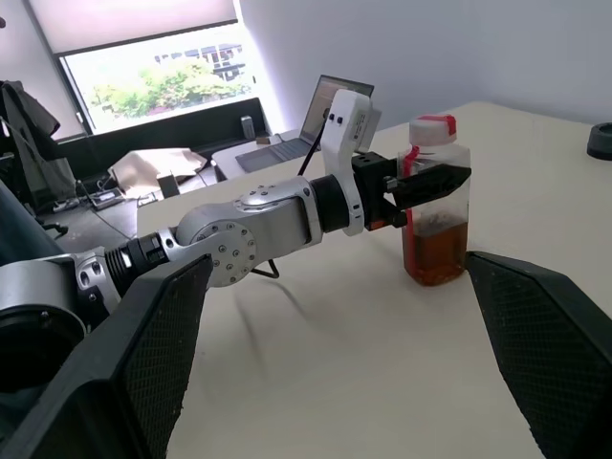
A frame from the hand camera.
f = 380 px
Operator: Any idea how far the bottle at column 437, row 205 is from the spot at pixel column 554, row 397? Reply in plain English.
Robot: The distance of the bottle at column 437, row 205 from the spot at pixel column 554, row 397 is about 28.4 cm.
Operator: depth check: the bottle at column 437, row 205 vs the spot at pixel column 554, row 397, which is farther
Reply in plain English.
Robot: Depth comparison of the bottle at column 437, row 205 and the spot at pixel column 554, row 397: the farther is the bottle at column 437, row 205.
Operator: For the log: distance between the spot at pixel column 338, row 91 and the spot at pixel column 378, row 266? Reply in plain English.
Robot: The distance of the spot at pixel column 338, row 91 from the spot at pixel column 378, row 266 is about 19.5 cm.
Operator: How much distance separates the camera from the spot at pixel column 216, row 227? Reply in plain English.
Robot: The picture puts the spot at pixel column 216, row 227 at a depth of 29.2 cm.
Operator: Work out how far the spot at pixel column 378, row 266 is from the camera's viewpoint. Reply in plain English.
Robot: The spot at pixel column 378, row 266 appears at a camera distance of 41.6 cm.
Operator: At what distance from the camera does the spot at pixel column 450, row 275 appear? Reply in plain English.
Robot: The camera sees the spot at pixel column 450, row 275 at a depth of 37.3 cm.
